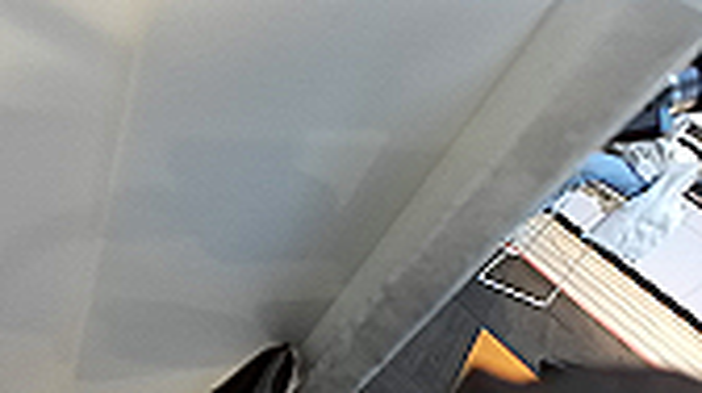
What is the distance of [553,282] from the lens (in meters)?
2.709

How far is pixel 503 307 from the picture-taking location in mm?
2141

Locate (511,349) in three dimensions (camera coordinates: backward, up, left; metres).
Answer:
(-1.876, -0.710, -0.831)

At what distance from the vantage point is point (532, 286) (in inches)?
98.44

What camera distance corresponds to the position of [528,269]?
2.669 metres

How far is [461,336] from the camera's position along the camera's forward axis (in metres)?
1.771

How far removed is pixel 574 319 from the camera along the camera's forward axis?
7.937ft

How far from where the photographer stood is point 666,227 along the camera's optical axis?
182.8 cm

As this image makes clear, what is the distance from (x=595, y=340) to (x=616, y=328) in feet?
1.370

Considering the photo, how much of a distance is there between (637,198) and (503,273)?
2.800ft

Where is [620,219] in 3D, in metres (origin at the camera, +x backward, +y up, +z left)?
(-1.921, -0.062, -1.412)

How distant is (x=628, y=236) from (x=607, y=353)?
85.4 cm

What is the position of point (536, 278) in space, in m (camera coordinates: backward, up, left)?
(-2.617, -0.493, -1.334)

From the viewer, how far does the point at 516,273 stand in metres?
2.513

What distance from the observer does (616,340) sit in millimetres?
2484
